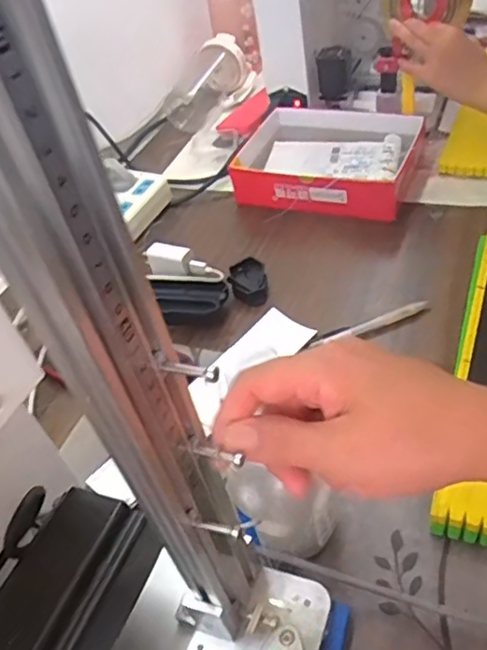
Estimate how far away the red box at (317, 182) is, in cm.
77.1
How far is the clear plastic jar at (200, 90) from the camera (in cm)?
97.3
